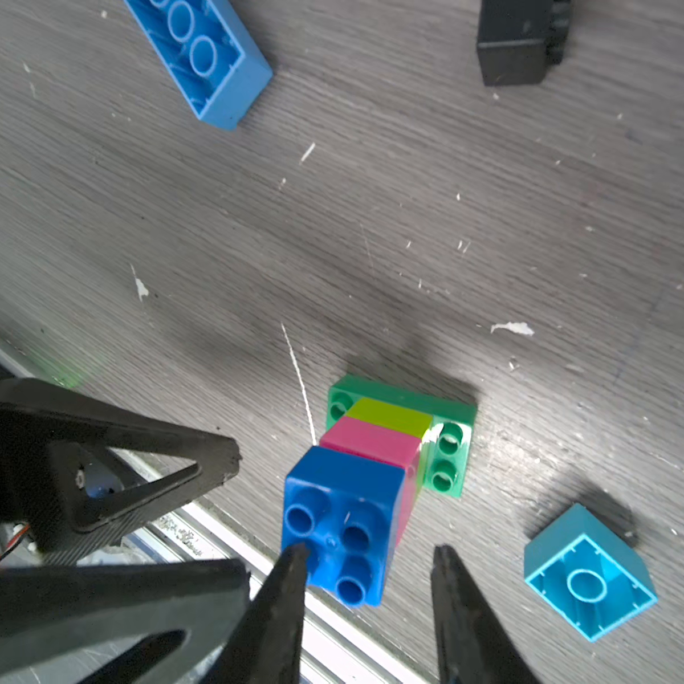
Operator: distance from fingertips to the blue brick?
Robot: 20 millimetres
